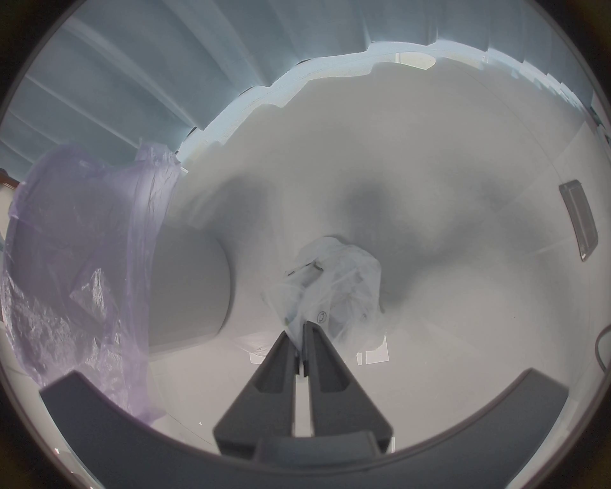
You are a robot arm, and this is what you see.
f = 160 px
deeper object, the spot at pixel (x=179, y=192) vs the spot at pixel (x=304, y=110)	spot at pixel (x=179, y=192)
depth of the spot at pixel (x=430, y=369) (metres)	0.109
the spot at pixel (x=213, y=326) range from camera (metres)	0.192
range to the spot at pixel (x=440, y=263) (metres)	0.130
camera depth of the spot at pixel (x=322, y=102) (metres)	0.247
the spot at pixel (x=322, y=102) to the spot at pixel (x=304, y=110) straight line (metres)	0.037
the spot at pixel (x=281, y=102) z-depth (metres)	0.298
